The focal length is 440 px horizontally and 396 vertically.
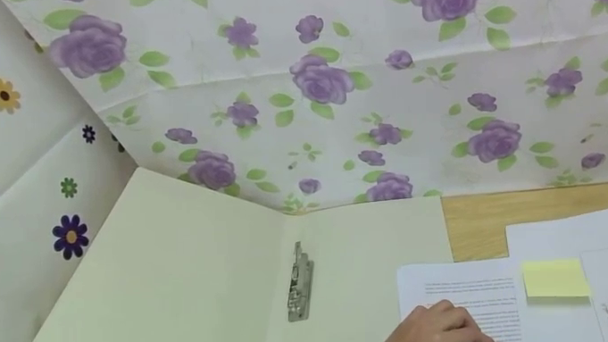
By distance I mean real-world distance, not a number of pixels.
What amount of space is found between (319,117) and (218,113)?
148mm

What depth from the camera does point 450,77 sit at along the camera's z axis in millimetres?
558

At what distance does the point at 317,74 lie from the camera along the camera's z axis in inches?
23.54

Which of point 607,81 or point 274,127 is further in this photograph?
point 274,127

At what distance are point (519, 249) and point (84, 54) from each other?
632 mm

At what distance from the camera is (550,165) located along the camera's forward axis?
2.053 ft

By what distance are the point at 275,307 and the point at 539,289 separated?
357 millimetres

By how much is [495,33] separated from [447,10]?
69 mm

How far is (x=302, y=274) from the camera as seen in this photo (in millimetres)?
658

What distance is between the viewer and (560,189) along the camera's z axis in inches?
25.92

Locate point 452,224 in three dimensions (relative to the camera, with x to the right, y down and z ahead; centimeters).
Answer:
(23.0, 9.3, 66.0)

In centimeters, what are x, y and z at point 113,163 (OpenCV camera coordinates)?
(-27.6, -1.4, 71.3)

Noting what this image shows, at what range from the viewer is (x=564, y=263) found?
1.812ft

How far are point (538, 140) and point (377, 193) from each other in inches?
10.71

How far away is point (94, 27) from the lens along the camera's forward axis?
0.567 metres

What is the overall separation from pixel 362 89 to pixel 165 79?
10.58 inches

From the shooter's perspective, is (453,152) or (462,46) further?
(453,152)

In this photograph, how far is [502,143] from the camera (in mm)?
623

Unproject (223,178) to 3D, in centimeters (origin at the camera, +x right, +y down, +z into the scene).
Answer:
(-12.9, 1.2, 76.4)

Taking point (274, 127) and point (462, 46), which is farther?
point (274, 127)

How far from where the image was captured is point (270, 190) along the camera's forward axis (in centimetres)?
75.5
